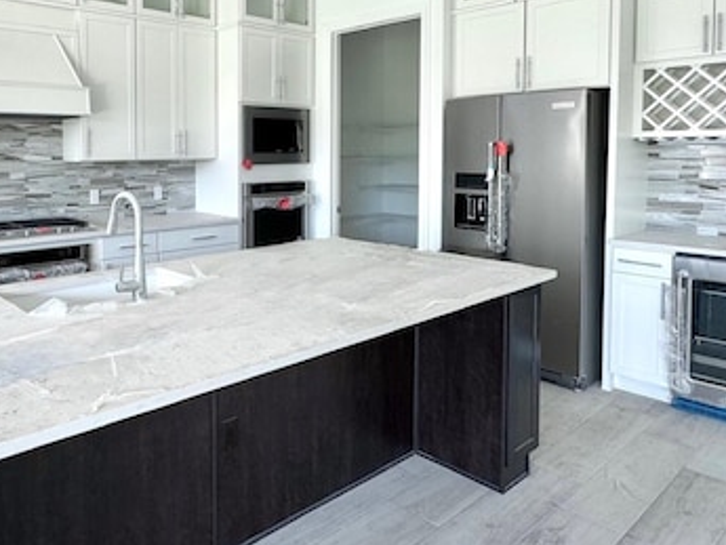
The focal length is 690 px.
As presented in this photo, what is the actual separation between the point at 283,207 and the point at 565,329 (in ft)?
6.55

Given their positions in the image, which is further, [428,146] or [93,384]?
[428,146]

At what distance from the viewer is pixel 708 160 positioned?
3906mm

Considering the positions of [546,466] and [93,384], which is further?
[546,466]

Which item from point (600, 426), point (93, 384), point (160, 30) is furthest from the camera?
point (160, 30)

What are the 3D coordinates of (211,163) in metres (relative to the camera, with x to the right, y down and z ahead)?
(-1.07, -0.77, 4.68)

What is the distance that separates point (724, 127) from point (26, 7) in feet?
11.9

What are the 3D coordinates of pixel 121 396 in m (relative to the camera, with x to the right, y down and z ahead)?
(-0.44, 0.23, 1.22)

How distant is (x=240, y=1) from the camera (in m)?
4.32

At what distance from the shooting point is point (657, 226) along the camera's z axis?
13.4 feet

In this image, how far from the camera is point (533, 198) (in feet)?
12.5

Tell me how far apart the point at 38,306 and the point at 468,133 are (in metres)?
2.71

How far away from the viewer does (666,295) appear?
3549 millimetres

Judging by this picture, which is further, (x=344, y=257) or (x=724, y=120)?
(x=724, y=120)

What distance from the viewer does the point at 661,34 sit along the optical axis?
366cm

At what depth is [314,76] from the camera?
15.8ft

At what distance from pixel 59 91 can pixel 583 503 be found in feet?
10.5

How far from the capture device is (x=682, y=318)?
11.4 ft

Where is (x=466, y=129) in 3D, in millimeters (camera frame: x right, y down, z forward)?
(579, -830, 4035)

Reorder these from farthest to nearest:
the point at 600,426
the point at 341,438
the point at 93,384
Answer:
the point at 600,426, the point at 341,438, the point at 93,384

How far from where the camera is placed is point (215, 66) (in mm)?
4503

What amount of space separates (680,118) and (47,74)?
3325mm

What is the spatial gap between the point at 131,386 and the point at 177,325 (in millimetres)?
447
